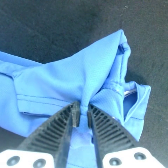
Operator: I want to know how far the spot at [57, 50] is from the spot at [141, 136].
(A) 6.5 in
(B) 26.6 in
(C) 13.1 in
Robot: A
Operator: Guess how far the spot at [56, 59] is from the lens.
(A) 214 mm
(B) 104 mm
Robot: A
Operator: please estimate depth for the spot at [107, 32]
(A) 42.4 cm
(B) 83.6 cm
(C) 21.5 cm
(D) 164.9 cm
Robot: C
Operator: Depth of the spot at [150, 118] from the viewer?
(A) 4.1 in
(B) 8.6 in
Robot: B
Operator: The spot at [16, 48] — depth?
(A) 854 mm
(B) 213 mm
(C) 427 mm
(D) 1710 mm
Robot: B
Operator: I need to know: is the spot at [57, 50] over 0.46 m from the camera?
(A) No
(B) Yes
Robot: A
